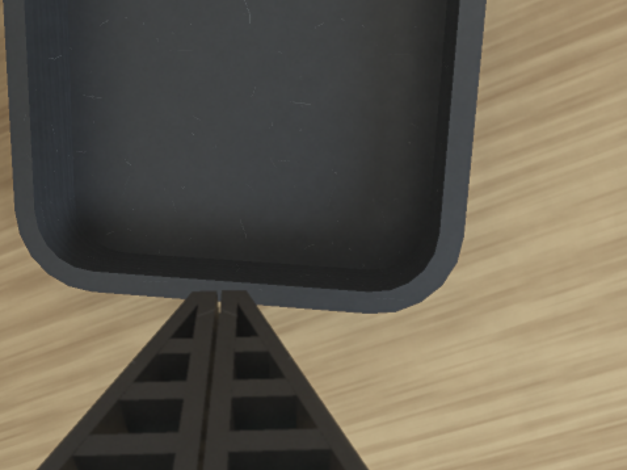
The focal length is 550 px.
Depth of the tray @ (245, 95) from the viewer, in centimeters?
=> 17.1 cm.
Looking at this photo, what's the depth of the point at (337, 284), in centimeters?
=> 16.2 cm.
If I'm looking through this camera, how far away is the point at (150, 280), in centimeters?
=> 16.1 cm.
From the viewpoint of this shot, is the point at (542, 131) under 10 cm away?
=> No.
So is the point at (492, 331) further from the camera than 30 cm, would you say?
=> No.
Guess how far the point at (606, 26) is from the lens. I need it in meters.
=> 0.162 m.
